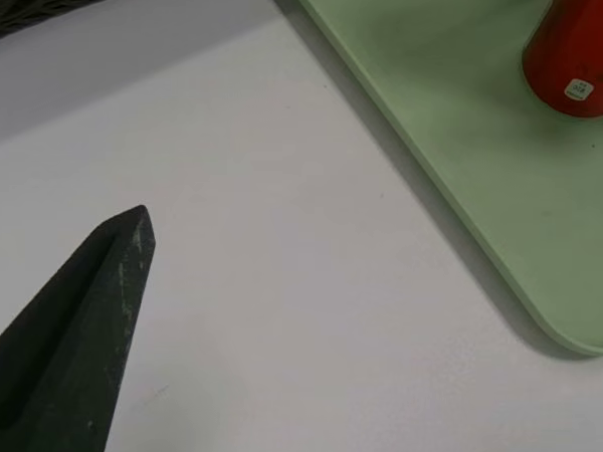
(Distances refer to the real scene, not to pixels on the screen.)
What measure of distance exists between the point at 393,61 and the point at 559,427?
0.187 metres

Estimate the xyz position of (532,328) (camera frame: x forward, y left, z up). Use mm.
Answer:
(277, -102, -45)

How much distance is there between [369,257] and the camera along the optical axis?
284mm

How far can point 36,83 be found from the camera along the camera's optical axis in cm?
30.5

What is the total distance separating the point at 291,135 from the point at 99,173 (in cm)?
8.7

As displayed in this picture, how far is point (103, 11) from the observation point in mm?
324

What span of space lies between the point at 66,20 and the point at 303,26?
0.113m

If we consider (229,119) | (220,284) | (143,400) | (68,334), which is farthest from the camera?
(229,119)

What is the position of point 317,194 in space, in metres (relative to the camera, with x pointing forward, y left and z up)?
(0.294, -0.008, 0.014)

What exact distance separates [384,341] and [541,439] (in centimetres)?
7.6

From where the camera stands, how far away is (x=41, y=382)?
0.269 feet

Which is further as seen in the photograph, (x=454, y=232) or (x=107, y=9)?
(x=107, y=9)

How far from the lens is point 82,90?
30.6 cm

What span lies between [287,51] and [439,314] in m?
0.149

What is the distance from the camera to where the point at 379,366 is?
0.265 meters

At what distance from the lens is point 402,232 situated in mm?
290

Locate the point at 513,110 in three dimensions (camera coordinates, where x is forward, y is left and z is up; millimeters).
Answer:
(318, -105, 57)

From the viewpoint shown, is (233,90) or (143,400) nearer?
(143,400)

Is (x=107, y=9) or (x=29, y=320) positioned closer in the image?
(x=29, y=320)

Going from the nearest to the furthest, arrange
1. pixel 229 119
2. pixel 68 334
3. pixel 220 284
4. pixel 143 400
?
pixel 68 334 < pixel 143 400 < pixel 220 284 < pixel 229 119

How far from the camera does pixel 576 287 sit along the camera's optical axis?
28.3 cm

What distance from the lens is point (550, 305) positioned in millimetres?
278

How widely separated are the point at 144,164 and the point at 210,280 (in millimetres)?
62
